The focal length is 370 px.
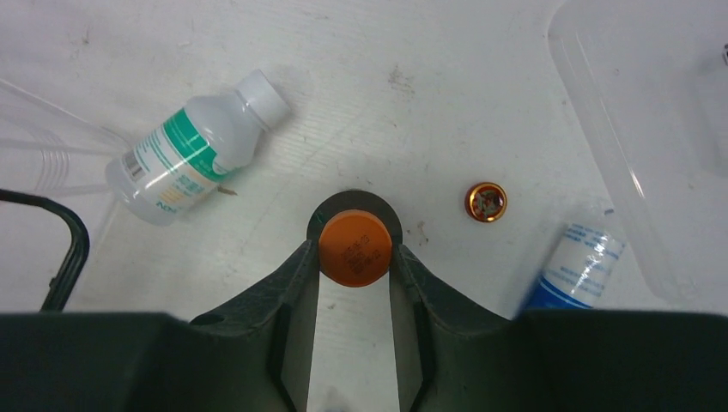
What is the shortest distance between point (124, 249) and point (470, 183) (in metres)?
0.227

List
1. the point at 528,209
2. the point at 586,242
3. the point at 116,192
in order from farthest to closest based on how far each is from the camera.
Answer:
the point at 528,209, the point at 586,242, the point at 116,192

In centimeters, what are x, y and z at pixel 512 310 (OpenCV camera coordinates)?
(10.1, 7.1, 24.9)

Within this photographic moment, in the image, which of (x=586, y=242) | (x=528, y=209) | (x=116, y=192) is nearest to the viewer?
(x=116, y=192)

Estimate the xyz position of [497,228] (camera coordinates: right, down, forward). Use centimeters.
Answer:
(9.0, 1.5, 24.5)

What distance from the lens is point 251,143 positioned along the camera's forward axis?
207mm

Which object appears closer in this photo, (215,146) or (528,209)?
(215,146)

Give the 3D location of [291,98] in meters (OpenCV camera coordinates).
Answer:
(-0.044, -0.067, 0.233)

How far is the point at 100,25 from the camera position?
225 mm

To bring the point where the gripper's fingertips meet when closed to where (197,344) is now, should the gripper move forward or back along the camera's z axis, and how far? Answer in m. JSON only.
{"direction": "back", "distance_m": 0.106}

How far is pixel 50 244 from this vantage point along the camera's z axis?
235 mm

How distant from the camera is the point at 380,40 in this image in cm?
23.2

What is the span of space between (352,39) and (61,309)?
0.678 ft

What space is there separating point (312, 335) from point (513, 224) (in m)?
0.165

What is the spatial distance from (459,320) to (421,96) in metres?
0.188

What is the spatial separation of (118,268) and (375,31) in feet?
0.731

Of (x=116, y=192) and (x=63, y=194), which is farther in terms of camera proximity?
(x=63, y=194)

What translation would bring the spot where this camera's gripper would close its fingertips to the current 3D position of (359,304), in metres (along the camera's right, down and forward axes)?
(0.002, 0.047, 0.096)

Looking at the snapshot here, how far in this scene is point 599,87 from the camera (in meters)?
0.239

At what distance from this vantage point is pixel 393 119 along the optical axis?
9.31 inches

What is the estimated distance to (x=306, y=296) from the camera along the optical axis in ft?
0.386

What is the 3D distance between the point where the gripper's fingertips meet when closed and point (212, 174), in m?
0.099

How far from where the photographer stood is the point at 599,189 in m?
0.245

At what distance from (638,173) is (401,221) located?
161mm

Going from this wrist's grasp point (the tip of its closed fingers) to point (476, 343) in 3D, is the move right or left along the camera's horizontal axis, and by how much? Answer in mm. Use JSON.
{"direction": "right", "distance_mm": 17}

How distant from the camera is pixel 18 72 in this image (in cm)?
22.6

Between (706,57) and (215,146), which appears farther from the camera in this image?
(706,57)
